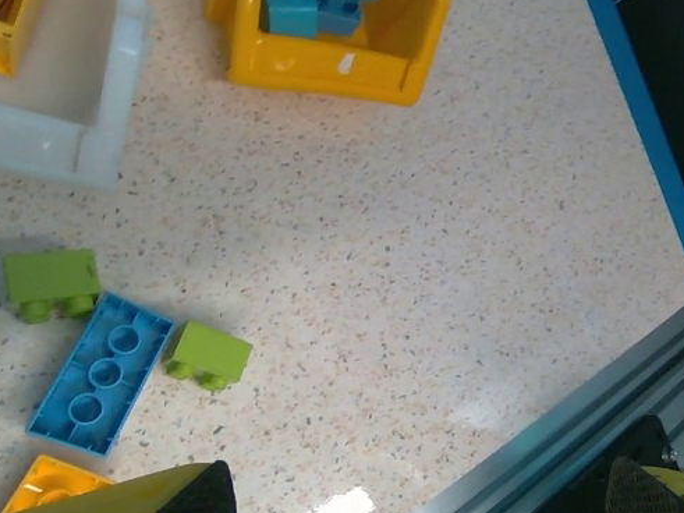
(1) Which border of the frame, left or right, lies nearest the lime green lego seen at (45, 280)?
Solution: Left
(2) If the image were rotated by four quarter turns, would the lime green lego seen at (45, 280) sit on the left or right?
Solution: Left
